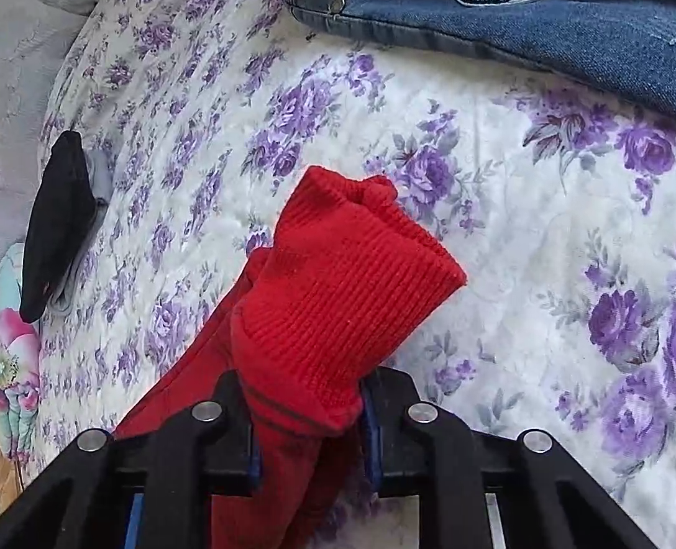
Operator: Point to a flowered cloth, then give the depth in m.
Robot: x=16, y=367, 0.538m
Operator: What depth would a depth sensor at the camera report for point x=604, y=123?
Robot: Its depth is about 0.087m.
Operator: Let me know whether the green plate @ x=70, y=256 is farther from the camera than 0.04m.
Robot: No green plate in view, so I can't say.
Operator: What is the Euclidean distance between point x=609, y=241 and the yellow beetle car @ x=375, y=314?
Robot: I can't find the yellow beetle car in this picture.
